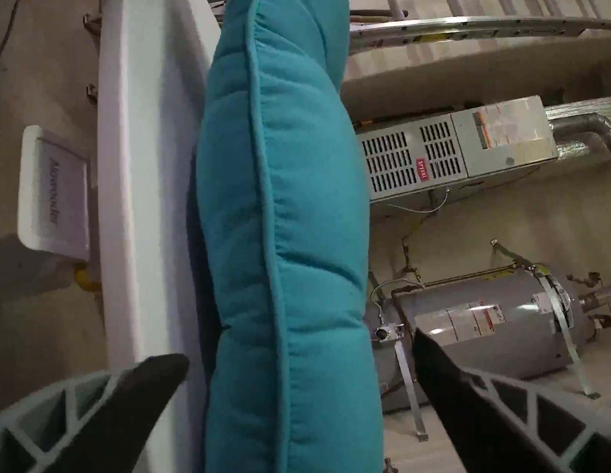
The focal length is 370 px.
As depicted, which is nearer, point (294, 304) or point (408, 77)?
point (294, 304)

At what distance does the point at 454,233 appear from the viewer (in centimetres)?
244.1

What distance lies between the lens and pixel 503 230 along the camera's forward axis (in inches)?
95.48

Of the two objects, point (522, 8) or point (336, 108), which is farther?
point (522, 8)

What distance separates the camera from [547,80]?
2239mm

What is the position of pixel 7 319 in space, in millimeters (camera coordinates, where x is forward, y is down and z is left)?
(831, 205, 762)

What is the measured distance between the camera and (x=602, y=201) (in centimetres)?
238.3

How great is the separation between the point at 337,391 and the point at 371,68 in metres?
1.95

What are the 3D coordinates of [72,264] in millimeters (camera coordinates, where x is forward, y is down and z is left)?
(225, 17, 152)

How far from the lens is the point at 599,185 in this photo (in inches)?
94.30

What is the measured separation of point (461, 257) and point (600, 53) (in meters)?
1.53

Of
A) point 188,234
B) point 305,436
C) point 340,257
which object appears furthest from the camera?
point 188,234

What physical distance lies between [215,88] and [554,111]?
233.3 centimetres

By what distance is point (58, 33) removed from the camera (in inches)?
52.11

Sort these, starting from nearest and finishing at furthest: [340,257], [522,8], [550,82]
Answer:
[340,257] < [522,8] < [550,82]

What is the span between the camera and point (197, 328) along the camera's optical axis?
8.31 inches

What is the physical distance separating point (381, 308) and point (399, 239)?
0.62 meters

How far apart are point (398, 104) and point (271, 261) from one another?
2.29 meters

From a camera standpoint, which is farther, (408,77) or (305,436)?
(408,77)

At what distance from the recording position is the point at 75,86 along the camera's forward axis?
4.550 ft

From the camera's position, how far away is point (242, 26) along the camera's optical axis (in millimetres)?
213

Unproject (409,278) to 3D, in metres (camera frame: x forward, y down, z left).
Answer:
(2.339, 0.259, -0.671)

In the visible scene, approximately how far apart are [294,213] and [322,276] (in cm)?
3.3
